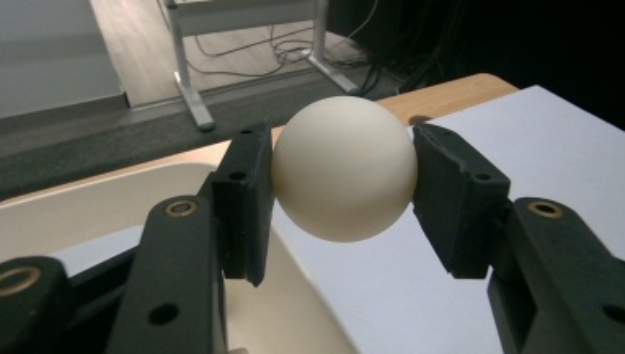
**Question:** Is pixel (299, 193) out past 2 inches from the camera?
**Answer:** Yep

**Question:** how far is it pixel (358, 335) to pixel (70, 333)
Report lengths in inches. No need to be exact.
**Answer:** 10

**Question:** How much farther away does pixel (305, 28) sit than pixel (560, 217), in inches? No need to be exact.
**Answer:** 99

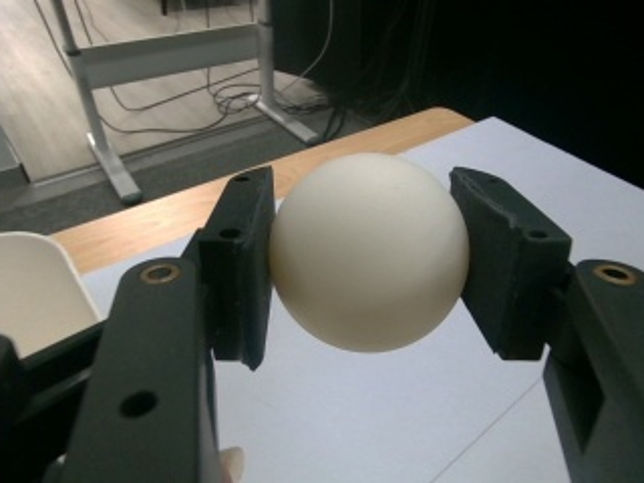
**Question:** Is pixel (133, 119) out past 100 inches from the camera?
**Answer:** Nope

**Question:** how far is it pixel (55, 153) to pixel (602, 453)
Report lengths in inches. No need to be exact.
**Answer:** 85

**Question:** How much farther away does pixel (143, 184) sit than pixel (306, 337), in inches? No need to be exact.
**Answer:** 53

